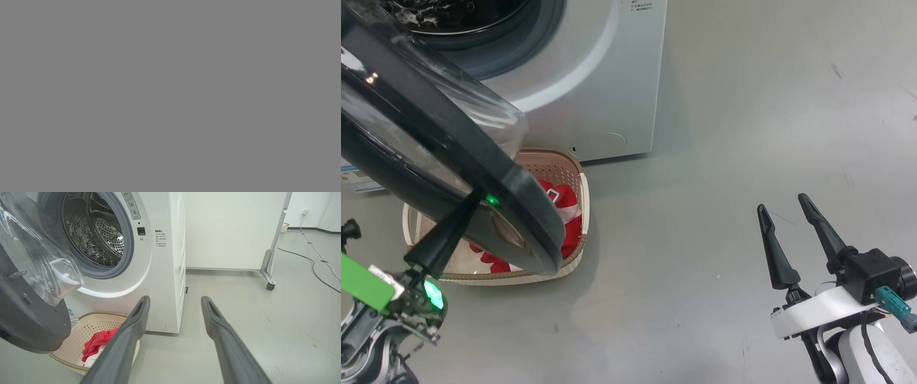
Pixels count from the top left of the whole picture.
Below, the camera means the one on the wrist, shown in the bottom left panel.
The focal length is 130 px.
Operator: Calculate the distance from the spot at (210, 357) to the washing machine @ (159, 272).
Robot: approx. 0.396 m
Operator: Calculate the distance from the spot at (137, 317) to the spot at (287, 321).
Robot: approx. 0.824 m
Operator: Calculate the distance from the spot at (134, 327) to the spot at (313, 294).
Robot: approx. 1.178 m
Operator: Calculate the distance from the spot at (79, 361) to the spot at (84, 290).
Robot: approx. 0.295 m
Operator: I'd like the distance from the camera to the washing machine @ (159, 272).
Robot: approx. 0.425 m
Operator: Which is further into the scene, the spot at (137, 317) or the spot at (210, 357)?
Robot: the spot at (210, 357)
